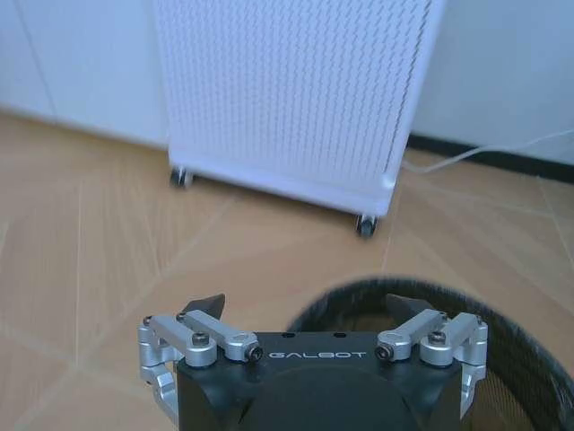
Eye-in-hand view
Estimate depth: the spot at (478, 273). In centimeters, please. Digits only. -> 73.5
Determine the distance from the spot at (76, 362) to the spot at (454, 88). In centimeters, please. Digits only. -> 113.9
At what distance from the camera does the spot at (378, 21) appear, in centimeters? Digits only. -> 56.2
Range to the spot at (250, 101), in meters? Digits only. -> 0.723
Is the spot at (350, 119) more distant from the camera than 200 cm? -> no
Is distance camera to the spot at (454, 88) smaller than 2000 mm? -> yes
